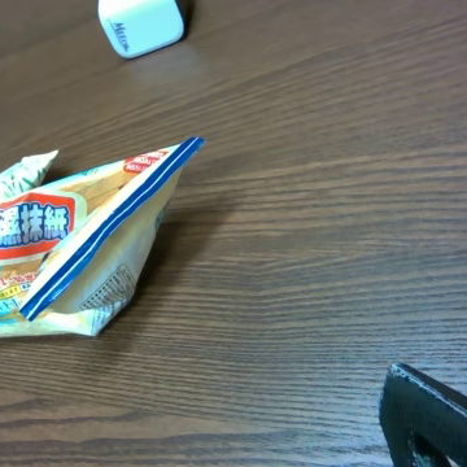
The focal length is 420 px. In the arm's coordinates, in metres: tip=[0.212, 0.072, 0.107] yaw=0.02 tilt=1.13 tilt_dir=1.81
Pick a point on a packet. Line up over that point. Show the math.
Packet: at (56, 261)
Going straight down, the gripper lands at: (292, 466)
Offset right in the image ≈ -0.094 m
Offset up in the image ≈ 0.092 m
Image right, in the arm's axes = (cos(yaw), sin(yaw)) = (cos(0.02), sin(0.02)) = (1.000, 0.020)
Image up, in the arm's axes = (-sin(yaw), cos(yaw)) = (-0.020, 1.000)
Move = offset right × image right + offset up × image up = -0.094 × (1.000, 0.020) + 0.092 × (-0.020, 1.000) = (-0.096, 0.090) m
Target = tip + move = (0.212, 0.072) + (-0.096, 0.090) = (0.116, 0.162) m
Length of the move = √((-0.096)² + 0.090²) = 0.132 m
Lined up before moving (within 0.02 m)? 0.132 ≥ 0.02, so no
